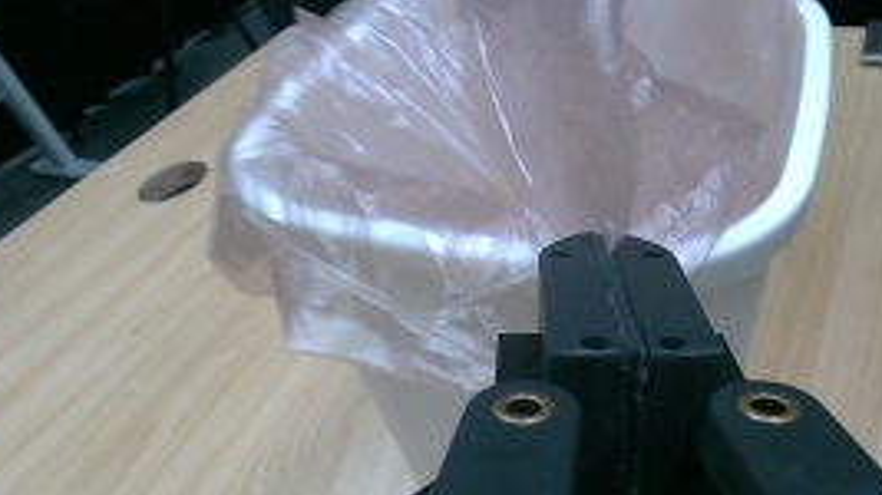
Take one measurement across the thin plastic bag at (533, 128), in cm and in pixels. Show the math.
Real span ≈ 15.7 cm
Endpoints: (238, 282), (774, 3)
Span in the image = √((774 − 238)² + (282 − 3)²) = 604 px
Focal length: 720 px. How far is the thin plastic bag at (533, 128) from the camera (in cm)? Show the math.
Distance from the camera = focal length × real span / span in the image = 720 × 15.7 / 604 = 18.7 cm
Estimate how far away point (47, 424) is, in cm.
34.3
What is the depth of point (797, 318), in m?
0.312
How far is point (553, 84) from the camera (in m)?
0.170
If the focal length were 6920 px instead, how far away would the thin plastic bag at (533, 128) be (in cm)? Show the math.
Distance from the camera = focal length × real span / span in the image = 6920 × 15.7 / 604 = 179.9 cm
